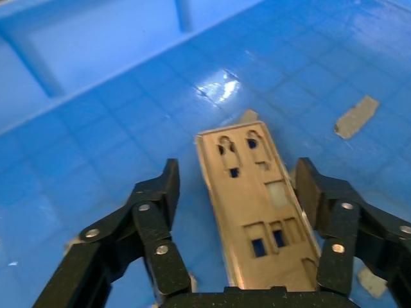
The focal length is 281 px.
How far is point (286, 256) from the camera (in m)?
0.134
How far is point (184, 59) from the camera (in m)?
0.231
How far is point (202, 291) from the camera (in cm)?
13.7
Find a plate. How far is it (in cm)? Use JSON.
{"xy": [260, 212], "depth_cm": 14.6}
